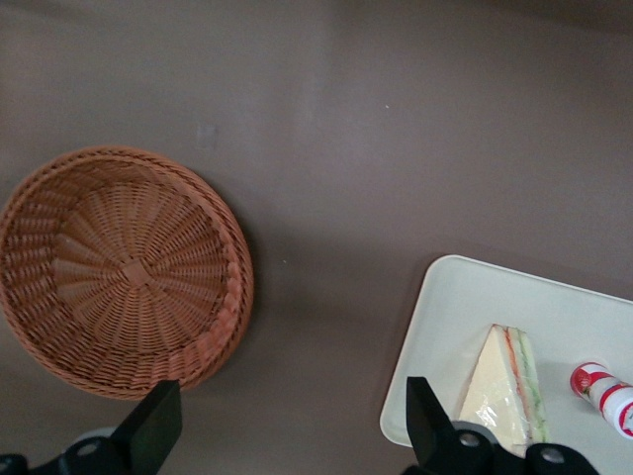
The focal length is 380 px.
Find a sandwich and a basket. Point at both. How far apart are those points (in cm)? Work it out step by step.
Sandwich: at (504, 390), depth ≈ 43.5 cm
Basket: at (130, 267), depth ≈ 46.7 cm
Gap in the image plane ≈ 46.4 cm
Depth gap = 46.7 - 43.5 = 3.2 cm
Distance = sqrt(gap in the image plane^2 + depth gap^2) = sqrt(46.4^2 + 3.2^2) = 46.5 cm
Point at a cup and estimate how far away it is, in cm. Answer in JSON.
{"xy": [603, 386], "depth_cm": 44.4}
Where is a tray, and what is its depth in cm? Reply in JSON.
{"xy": [465, 297], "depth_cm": 48.2}
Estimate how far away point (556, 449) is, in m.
0.096
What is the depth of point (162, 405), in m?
0.128
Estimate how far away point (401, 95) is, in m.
0.442
